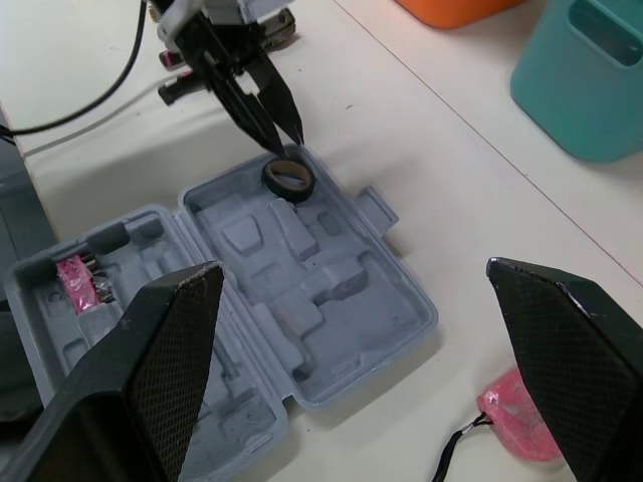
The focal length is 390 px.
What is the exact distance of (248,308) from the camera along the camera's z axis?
28.4cm

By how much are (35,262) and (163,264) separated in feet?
0.287

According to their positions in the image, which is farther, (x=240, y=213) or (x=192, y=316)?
(x=240, y=213)

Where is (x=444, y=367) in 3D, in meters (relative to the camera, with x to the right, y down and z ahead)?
(0.089, 0.092, 0.288)

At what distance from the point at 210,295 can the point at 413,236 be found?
0.890 feet

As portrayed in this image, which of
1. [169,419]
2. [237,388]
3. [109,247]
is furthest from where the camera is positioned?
[109,247]

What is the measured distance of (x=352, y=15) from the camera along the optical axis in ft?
1.665

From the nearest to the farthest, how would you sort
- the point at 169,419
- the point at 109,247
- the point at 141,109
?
1. the point at 169,419
2. the point at 109,247
3. the point at 141,109

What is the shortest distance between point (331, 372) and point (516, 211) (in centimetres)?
23.8

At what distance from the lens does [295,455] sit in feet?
0.821

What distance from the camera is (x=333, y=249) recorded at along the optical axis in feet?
1.046

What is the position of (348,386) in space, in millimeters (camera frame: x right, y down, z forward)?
(16, 96, 261)

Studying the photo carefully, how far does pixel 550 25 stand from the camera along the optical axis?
37.5 centimetres

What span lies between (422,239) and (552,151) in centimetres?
20.3

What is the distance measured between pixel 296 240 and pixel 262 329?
7.8 centimetres

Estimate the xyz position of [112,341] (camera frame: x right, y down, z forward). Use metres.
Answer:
(-0.035, 0.016, 0.064)

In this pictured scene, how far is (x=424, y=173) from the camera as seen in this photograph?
383 millimetres

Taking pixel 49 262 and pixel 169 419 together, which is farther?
pixel 49 262

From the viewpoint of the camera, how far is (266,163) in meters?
0.343

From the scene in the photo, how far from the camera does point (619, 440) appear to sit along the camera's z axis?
0.060 m

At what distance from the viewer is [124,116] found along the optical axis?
1.243ft

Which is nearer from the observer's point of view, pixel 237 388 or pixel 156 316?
pixel 156 316

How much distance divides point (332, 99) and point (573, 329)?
1.289ft
